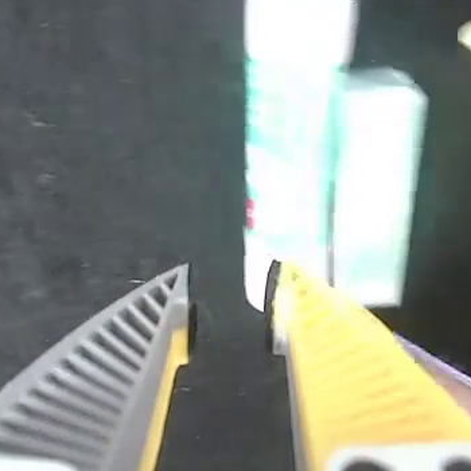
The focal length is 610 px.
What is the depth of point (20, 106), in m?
0.153
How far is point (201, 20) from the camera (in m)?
0.142
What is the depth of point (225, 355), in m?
0.186
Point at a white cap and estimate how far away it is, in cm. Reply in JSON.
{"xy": [298, 22], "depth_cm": 12.9}
